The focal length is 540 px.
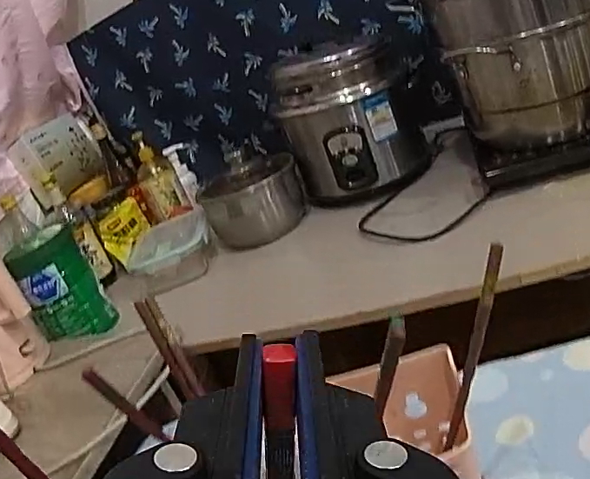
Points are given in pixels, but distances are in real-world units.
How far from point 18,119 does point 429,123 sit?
0.91 m

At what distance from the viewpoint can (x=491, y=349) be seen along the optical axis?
738 millimetres

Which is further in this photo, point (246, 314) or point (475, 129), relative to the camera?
point (475, 129)

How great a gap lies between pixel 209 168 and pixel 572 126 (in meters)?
0.86

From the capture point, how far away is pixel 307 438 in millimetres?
89

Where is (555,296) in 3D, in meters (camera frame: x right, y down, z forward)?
(0.361, 0.080, 0.682)

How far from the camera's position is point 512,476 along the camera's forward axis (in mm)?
378

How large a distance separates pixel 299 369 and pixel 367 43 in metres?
0.82

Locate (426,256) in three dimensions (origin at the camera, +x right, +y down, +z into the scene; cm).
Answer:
(17.1, 2.3, 68.9)

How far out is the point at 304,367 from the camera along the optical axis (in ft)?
0.36

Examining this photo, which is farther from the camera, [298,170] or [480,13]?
[298,170]

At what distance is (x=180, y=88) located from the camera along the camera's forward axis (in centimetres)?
120.6

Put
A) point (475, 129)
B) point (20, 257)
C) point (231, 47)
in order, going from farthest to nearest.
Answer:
1. point (231, 47)
2. point (475, 129)
3. point (20, 257)

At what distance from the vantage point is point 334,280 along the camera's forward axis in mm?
727

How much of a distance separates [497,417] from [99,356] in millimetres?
531

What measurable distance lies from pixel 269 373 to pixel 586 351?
458 mm

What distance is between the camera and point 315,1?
3.376 feet

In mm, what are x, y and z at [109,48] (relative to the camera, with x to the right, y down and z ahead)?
(-442, -454, 1174)

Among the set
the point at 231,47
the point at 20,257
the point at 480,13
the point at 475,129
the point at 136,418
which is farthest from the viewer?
the point at 231,47

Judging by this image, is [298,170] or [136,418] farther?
[298,170]

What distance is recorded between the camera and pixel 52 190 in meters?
0.96

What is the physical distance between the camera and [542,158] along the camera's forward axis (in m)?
0.71

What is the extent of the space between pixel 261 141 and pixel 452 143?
44.7 centimetres
